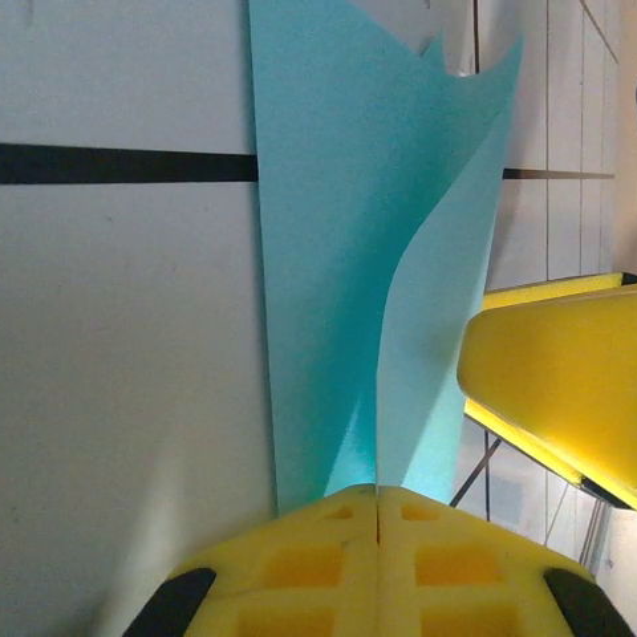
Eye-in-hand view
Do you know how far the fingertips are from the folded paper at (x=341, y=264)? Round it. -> The Euclidean distance from the gripper fingertips to the folded paper at (x=341, y=264) is 2 inches.
